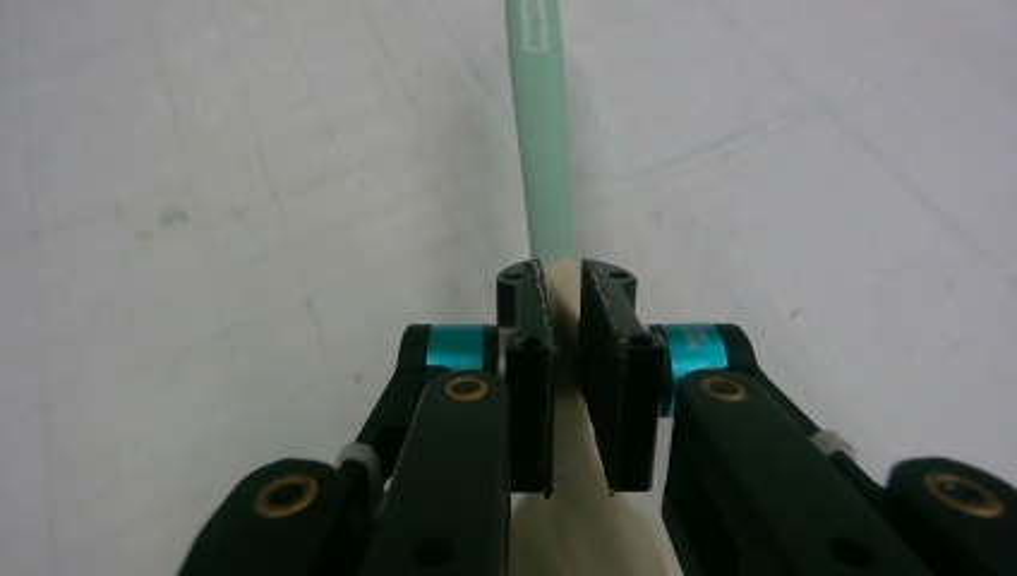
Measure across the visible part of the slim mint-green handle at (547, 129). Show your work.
True size ≈ 1.1 cm
Endpoints: (516, 131), (566, 128)
Size in pixels = √((566 − 516)² + (131 − 128)²) = 50 px
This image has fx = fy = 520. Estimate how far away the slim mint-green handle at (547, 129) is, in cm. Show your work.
Distance from the camera = focal length × true size / size in pixels = 520 × 1.1 / 50 = 11.4 cm
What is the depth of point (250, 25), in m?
0.205
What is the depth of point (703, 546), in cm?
6.6
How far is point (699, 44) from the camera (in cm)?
19.7
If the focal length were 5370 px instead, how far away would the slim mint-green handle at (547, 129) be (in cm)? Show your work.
Distance from the camera = focal length × true size / size in pixels = 5370 × 1.1 / 50 = 118.1 cm
